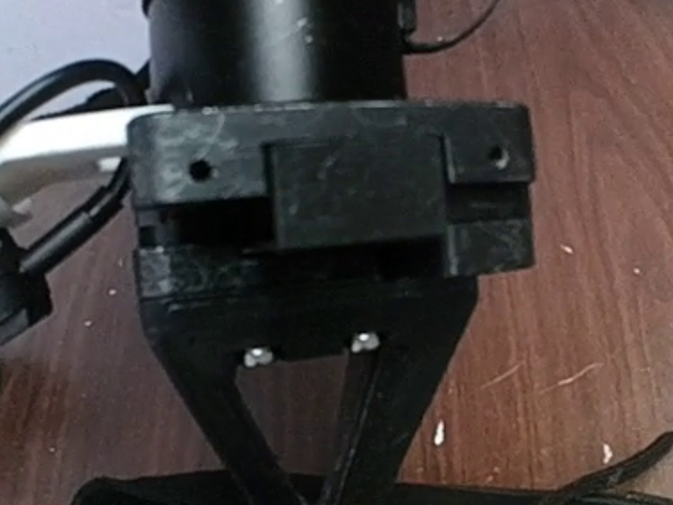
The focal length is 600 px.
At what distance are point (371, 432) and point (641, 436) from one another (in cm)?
12.1

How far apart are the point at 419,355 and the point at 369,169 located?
0.050m

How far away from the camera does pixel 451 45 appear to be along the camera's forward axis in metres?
0.360

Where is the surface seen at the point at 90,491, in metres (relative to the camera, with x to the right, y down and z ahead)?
(-0.083, 0.080, 0.180)

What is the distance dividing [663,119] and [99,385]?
0.332 meters

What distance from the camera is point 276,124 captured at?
0.081 metres

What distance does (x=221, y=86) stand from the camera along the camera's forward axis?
107 mm

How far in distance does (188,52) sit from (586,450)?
18.1 cm

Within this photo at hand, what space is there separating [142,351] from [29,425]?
0.314ft

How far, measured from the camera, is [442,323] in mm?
119

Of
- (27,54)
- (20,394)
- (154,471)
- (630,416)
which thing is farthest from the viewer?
(27,54)

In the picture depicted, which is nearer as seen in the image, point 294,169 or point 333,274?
point 294,169

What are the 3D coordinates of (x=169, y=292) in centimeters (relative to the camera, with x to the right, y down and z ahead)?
(-2.9, 0.7, 10.1)

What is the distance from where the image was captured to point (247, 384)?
0.905ft

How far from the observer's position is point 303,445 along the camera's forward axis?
0.801 ft

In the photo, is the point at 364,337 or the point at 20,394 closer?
the point at 364,337

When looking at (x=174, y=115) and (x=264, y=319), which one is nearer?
(x=174, y=115)

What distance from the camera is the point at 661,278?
0.218 metres

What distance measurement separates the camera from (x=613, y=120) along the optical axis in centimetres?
27.4

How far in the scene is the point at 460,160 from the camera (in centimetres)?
8.9

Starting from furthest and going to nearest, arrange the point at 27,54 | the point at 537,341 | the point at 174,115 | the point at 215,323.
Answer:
the point at 27,54
the point at 537,341
the point at 215,323
the point at 174,115

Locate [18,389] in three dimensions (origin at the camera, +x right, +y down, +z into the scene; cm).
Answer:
(-20.9, 9.0, 35.2)

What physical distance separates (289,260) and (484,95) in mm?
250
